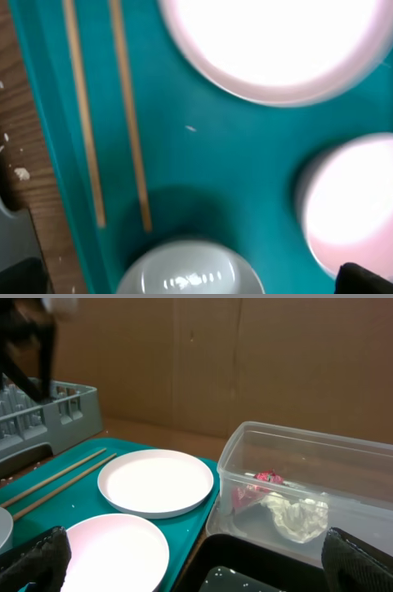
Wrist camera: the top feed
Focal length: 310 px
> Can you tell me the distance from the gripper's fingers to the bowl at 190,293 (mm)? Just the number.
206
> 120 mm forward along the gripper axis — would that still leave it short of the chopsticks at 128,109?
Yes.
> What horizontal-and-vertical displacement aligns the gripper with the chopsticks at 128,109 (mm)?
left by 52, up by 5
